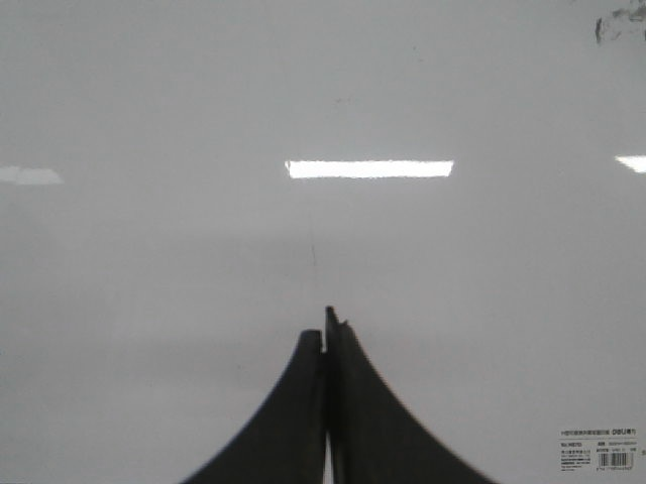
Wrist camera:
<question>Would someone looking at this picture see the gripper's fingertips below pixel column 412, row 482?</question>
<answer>no</answer>
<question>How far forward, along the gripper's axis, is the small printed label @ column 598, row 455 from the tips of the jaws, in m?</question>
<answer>0.14 metres</answer>
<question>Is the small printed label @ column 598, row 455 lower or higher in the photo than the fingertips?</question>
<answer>lower</answer>
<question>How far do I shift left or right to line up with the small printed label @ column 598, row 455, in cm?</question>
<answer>17 centimetres right</answer>
